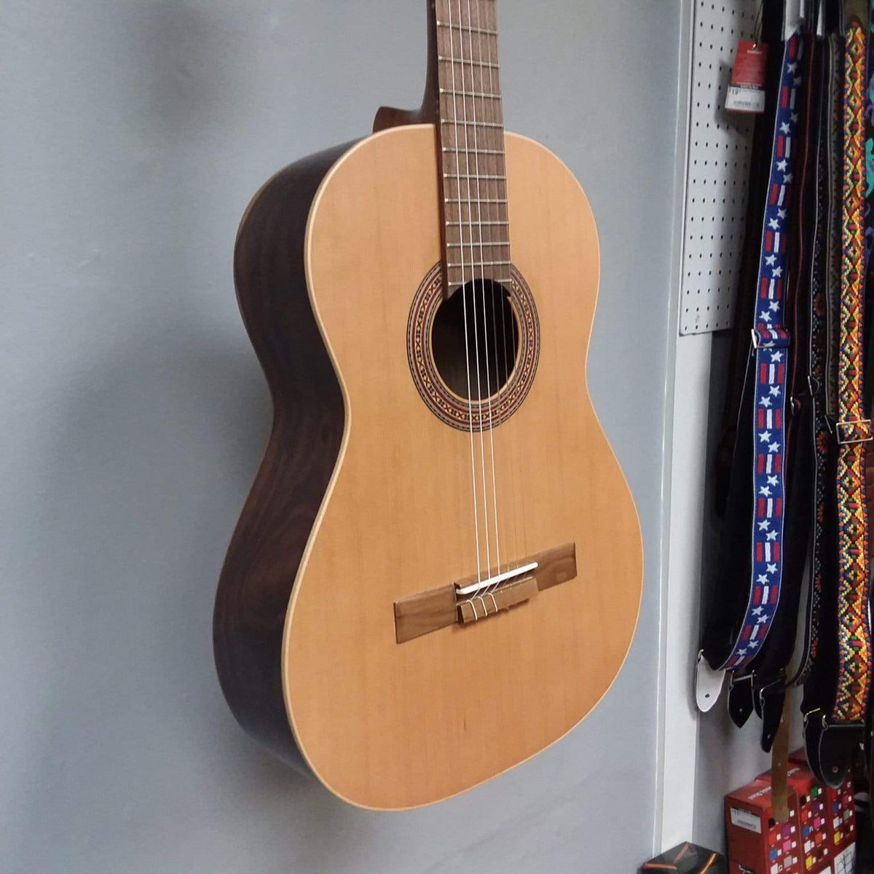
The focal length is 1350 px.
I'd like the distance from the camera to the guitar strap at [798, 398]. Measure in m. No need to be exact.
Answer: 1.38 m
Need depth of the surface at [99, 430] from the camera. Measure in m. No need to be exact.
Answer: 1.05 m
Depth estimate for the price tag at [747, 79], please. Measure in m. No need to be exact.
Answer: 1.35 m
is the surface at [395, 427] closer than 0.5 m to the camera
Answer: no
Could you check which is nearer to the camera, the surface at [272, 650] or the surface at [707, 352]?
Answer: the surface at [272, 650]
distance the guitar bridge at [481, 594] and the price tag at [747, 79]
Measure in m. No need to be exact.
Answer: 0.64 m
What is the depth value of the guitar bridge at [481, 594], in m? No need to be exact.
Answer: 1.04 m
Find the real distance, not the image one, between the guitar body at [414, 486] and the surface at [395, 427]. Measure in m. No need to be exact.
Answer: 0.05 m
